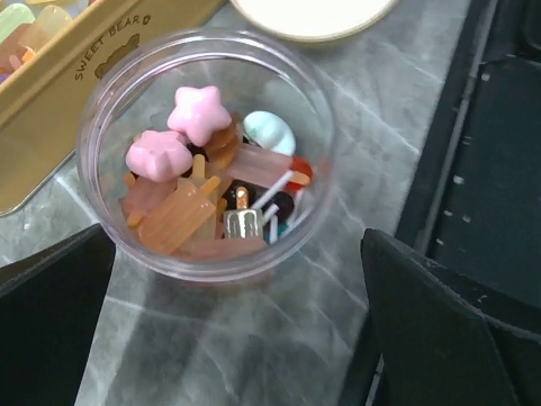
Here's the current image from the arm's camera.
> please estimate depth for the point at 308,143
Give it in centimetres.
around 20.2 cm
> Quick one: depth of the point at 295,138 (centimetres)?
around 20.3 cm
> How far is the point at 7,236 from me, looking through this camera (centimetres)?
around 18.4 cm
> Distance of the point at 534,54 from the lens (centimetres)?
around 21.5 cm
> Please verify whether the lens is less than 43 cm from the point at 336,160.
yes
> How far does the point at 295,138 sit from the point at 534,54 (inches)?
around 5.0 in
